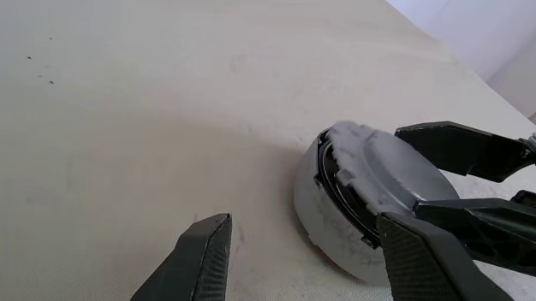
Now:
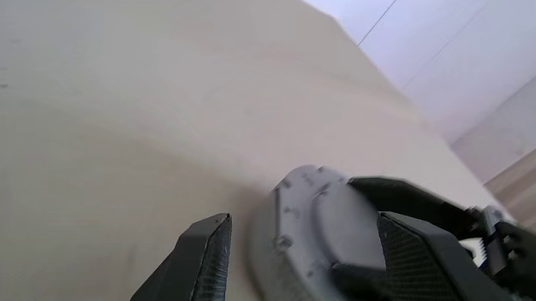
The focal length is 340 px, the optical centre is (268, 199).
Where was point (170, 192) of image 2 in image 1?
[216, 161]
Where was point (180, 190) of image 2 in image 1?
[224, 158]
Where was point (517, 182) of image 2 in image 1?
out of view
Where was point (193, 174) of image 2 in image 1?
[233, 141]
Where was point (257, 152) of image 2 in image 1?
[290, 113]
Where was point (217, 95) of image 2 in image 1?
[242, 62]
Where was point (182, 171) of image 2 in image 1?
[223, 140]
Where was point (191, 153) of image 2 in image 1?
[228, 122]
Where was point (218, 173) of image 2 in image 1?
[257, 137]
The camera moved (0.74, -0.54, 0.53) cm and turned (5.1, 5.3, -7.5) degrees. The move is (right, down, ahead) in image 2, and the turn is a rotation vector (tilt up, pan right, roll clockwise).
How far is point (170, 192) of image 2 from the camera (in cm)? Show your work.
Same point in image 1: (216, 161)
Lens distortion: small
Corrected for the turn = (216, 161) rotated by (-5.1, -5.3, 7.5) degrees = (187, 182)
Disparity in x = 187 − 170 = 17 px
Pixels from centre = 187 − 268 = -81 px
Depth = (focal length × move right − pixels from centre × move ahead) ÷ disparity = (340 × 0.74 − (-81) × 0.53) ÷ 17 = (251.6 − (-42.93)) ÷ 17 = 294.53 ÷ 17 = 17.3 cm
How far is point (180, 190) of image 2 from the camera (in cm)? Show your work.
Same point in image 1: (224, 158)
Lens distortion: small
Corrected for the turn = (224, 158) rotated by (-5.1, -5.3, 7.5) degrees = (196, 180)
Disparity in x = 196 − 180 = 16 px
Pixels from centre = 196 − 268 = -72 px
Depth = (focal length × move right − pixels from centre × move ahead) ÷ disparity = (340 × 0.74 − (-72) × 0.53) ÷ 16 = (251.6 − (-38.16)) ÷ 16 = 289.76 ÷ 16 = 18.1 cm
